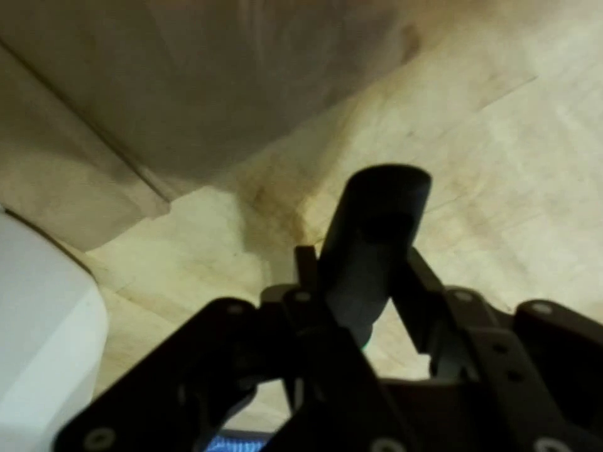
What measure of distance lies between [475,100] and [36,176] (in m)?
0.20

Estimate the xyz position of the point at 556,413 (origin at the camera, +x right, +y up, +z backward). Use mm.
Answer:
(42, -31, -80)

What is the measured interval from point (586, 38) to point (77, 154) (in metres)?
0.20

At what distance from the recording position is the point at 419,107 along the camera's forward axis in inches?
7.32

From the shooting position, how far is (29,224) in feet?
0.79

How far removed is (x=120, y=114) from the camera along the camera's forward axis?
0.19 meters

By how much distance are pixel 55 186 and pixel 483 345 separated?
201 millimetres

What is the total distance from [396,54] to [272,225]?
106 millimetres

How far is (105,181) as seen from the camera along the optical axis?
0.21 metres

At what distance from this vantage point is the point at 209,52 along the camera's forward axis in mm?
167

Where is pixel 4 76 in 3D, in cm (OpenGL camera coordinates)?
(-11.6, 5.8, -17.2)

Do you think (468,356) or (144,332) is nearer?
(468,356)

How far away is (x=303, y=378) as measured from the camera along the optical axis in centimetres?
10.1

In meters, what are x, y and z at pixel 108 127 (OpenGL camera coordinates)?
(-0.083, 0.043, -0.193)

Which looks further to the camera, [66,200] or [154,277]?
[154,277]

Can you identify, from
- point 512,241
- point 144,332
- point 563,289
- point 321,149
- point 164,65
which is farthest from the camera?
point 144,332

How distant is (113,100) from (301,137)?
79mm

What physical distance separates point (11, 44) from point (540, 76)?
0.643 feet

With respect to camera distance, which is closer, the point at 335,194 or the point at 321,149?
the point at 321,149

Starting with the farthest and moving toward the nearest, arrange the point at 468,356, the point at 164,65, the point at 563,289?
the point at 563,289
the point at 164,65
the point at 468,356

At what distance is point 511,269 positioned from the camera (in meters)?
0.26

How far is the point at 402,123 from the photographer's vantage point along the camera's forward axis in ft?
0.63

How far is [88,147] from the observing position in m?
0.20
